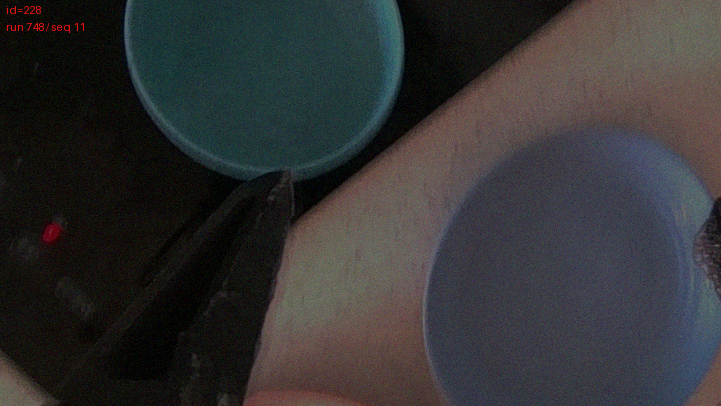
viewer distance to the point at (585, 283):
38.4 centimeters
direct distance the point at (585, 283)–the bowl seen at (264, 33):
23.7 centimeters
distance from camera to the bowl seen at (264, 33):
33.0 centimeters
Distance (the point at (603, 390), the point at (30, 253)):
33.5 centimeters
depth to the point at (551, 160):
36.9 centimeters
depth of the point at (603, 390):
38.6 centimeters
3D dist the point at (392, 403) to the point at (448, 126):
16.5 centimeters
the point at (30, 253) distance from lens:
33.9 centimeters
